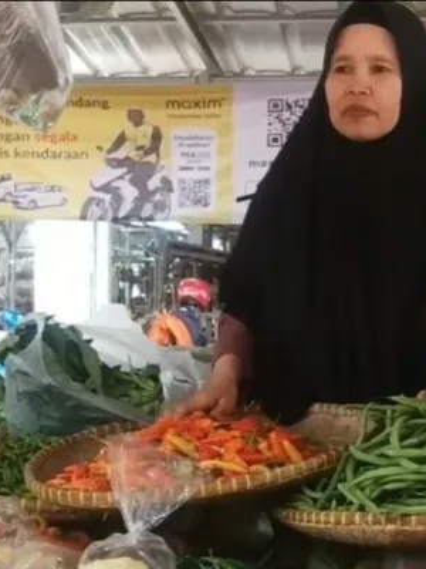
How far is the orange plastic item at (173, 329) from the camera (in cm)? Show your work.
Opposite edges: (147, 334), (191, 334)
Physical size ≈ 27.8 cm
Size in the image = 191 - 147 = 44 px
Focal length ≈ 1010 px
Depth = focal length × physical size / size in the image = 1010 × 27.8 / 44 = 638.1 cm
